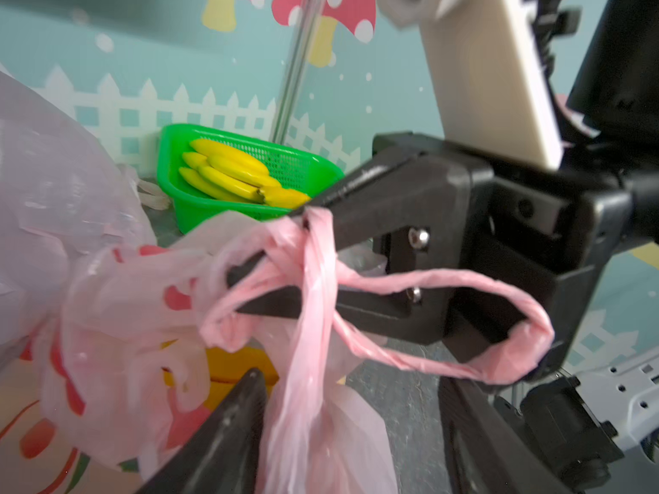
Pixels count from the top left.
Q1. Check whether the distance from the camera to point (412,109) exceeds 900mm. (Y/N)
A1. N

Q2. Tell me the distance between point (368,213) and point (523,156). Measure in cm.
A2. 5.8cm

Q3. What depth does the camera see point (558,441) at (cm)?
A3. Maybe 29.9cm.

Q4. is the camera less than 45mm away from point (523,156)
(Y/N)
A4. N

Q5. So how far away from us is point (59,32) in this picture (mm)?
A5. Maybe 422mm.

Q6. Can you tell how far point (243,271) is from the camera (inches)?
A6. Looks like 3.6in.

